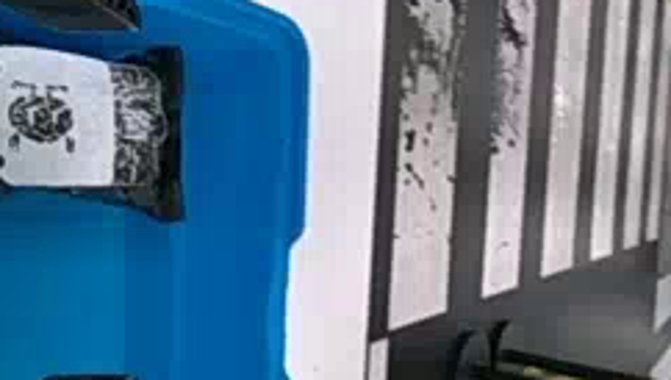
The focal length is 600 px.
Give an estimate of the distance between pixel (300, 317) and pixel (611, 348). Give it in meters.
4.708 metres
Could you estimate how far pixel (300, 317) is from the camera, in meters?
0.449 metres
pixel (320, 4) vs pixel (120, 303), which is further away
pixel (320, 4)
Tell me how far into the scene pixel (597, 353) sits, measured from the camera. Give it in meters.
4.149 metres
From where the camera is, is pixel (70, 281) the more distant one compared to pixel (611, 348)? Answer yes or no.
no
